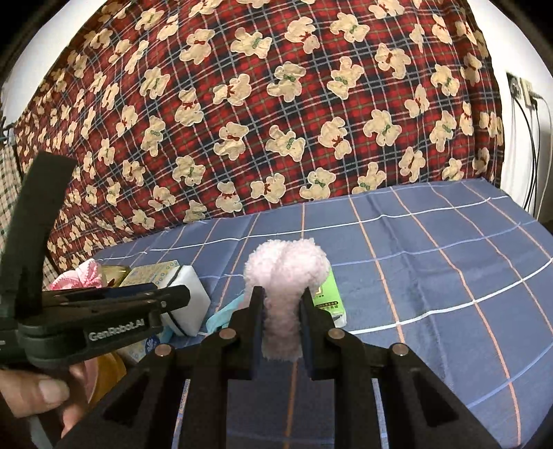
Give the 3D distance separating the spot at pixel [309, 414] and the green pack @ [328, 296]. Measured in 3D, the distance from the spot at pixel [309, 414] to the green pack @ [328, 296] is 9.7cm.
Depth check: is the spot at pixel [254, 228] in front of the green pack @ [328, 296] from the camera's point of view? no
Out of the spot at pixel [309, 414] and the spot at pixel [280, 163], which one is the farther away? Looking at the spot at pixel [309, 414] and the spot at pixel [280, 163], the one further back is the spot at pixel [280, 163].
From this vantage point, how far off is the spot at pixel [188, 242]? From the lens, the spot at pixel [188, 242] is about 39.1cm away.
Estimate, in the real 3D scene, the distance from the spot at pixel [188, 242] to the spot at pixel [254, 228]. The 3D distance between the spot at pixel [188, 242] and the spot at pixel [254, 228] comes to 13.9cm.
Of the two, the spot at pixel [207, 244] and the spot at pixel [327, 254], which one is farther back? Given the spot at pixel [207, 244] and the spot at pixel [327, 254], the farther one from the lens is the spot at pixel [207, 244].
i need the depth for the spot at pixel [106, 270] The distance between the lens and the spot at pixel [106, 270] is 29.9cm.
